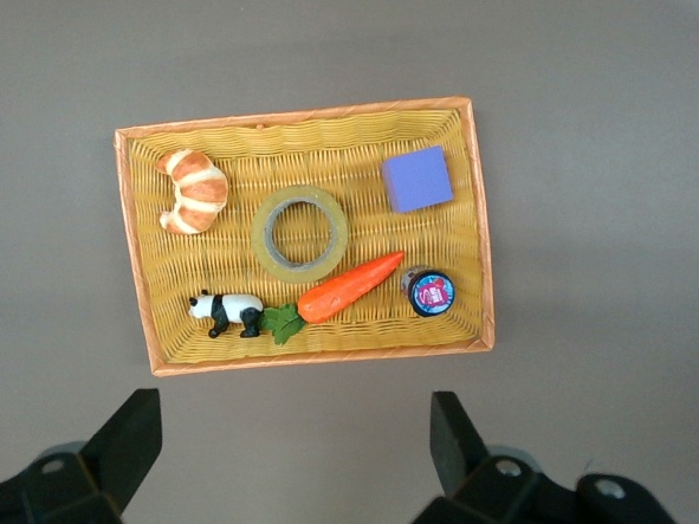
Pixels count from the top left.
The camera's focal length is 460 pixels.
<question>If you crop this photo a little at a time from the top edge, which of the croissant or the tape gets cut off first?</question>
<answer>the croissant</answer>
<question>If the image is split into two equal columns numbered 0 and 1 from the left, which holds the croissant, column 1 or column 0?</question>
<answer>column 0</answer>
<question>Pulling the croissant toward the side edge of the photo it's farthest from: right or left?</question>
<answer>right</answer>
